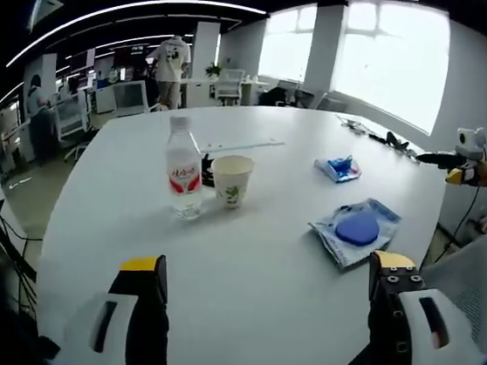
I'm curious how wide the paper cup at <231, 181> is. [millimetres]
61 mm.
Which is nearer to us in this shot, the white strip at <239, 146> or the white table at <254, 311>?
The white table.
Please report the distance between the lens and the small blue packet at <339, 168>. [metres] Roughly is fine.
0.51 m.
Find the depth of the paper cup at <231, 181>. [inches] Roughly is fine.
12 in.
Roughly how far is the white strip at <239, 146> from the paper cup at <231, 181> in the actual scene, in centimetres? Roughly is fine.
29 cm.
